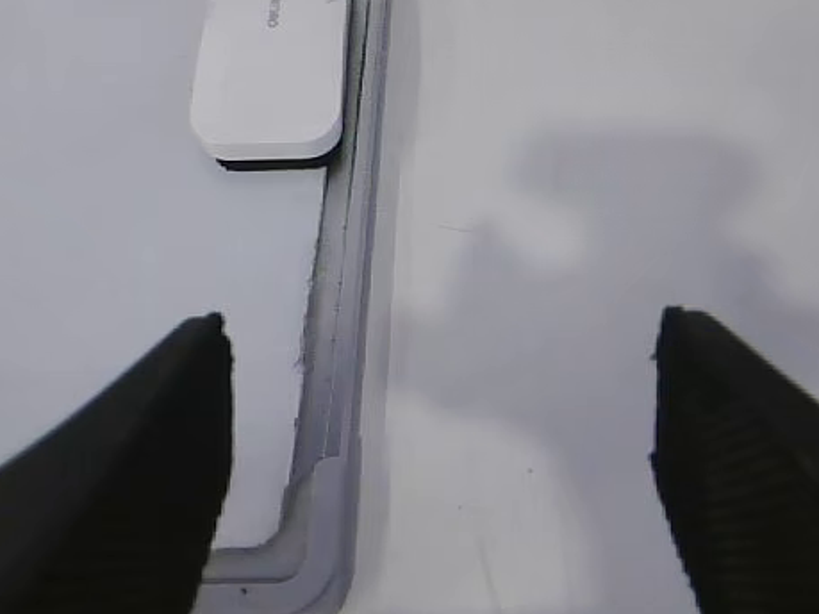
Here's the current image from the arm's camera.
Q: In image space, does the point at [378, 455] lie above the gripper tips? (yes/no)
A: no
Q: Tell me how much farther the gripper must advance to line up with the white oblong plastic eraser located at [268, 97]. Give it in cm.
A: around 24.1 cm
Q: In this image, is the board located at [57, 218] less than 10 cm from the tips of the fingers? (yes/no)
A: no
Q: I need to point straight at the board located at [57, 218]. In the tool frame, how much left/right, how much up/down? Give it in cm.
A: left 15.1 cm / down 8.7 cm
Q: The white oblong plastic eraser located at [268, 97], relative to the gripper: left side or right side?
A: left
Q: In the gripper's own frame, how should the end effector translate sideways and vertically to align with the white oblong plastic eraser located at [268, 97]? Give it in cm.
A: left 6.5 cm / down 4.1 cm
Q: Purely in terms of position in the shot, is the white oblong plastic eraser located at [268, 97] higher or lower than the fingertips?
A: higher
